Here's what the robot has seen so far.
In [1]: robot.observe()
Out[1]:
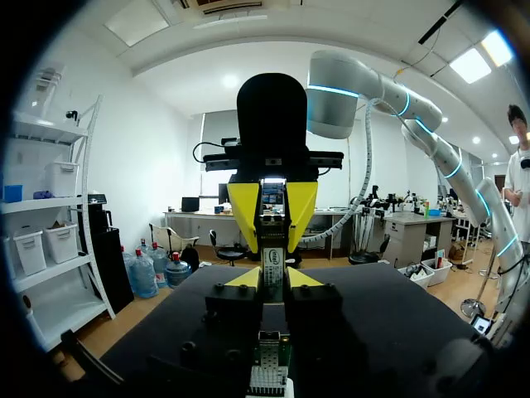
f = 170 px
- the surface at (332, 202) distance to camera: 9 feet
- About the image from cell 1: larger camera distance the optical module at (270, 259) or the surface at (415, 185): The surface at (415, 185)
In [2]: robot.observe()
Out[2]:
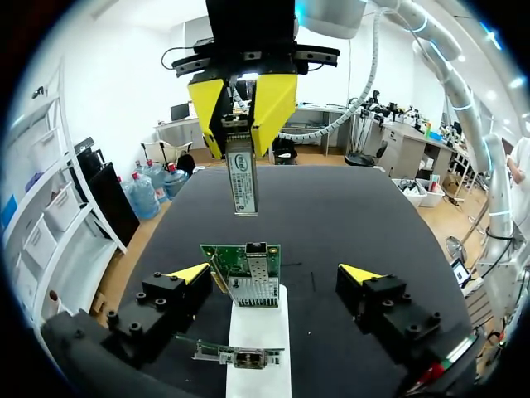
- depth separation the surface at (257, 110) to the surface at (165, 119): 7 feet
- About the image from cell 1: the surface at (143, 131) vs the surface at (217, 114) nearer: The surface at (143, 131)
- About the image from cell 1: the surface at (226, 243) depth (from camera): 10 feet
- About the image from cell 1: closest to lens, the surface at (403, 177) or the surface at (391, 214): The surface at (391, 214)
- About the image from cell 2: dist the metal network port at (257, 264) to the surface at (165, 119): 10 feet
